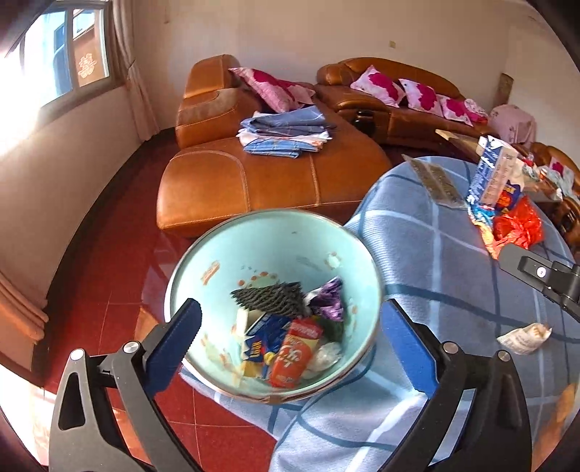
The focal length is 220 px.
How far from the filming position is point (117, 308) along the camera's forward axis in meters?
0.782

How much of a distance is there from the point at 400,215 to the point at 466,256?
0.107 metres

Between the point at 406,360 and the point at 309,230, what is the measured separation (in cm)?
22.7

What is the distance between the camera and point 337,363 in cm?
22.2

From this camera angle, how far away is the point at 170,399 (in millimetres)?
546

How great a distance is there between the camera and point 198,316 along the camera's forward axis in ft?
0.327

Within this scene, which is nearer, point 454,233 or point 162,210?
point 454,233

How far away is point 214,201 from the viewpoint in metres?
0.758

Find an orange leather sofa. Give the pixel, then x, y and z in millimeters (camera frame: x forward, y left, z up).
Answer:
(253,174), at (788, 134, 234)

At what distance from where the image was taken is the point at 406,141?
66.92 inches

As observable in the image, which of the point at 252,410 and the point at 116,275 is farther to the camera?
the point at 116,275

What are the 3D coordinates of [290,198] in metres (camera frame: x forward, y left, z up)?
(0.771, 0.001, 0.138)

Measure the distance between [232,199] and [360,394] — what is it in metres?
0.705

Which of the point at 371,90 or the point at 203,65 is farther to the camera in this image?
the point at 371,90

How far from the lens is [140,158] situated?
5.932 feet

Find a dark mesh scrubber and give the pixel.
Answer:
(270, 299)

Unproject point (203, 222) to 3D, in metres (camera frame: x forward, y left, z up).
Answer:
(0.765, 0.315, 0.057)

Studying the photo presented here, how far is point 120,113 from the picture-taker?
142.3 cm

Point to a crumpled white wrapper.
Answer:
(523, 337)

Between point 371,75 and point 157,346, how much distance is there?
2.430m

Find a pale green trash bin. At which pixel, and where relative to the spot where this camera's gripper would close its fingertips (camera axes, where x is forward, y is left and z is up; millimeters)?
(275, 239), offset (180, 21, 34)

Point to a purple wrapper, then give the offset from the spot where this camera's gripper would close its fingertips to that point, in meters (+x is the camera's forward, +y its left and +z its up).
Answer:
(328, 303), offset (0.152, -0.050, -0.050)
